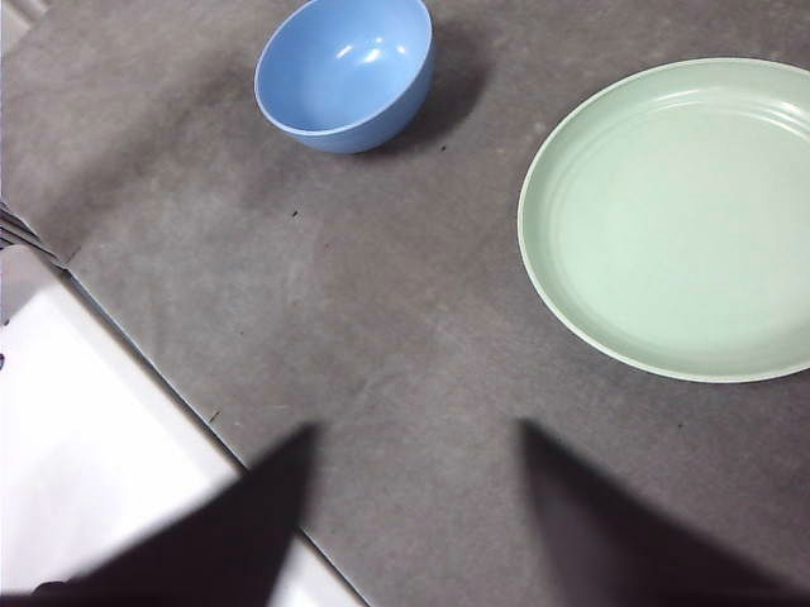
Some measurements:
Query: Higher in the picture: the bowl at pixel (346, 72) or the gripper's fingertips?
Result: the bowl at pixel (346, 72)
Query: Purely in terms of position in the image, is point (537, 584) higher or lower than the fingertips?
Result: lower
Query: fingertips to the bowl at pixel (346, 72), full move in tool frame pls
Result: left by 56 millimetres; up by 78 millimetres; forward by 395 millimetres
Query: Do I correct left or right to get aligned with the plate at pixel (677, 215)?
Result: right
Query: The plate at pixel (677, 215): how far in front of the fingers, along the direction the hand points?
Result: 228 millimetres
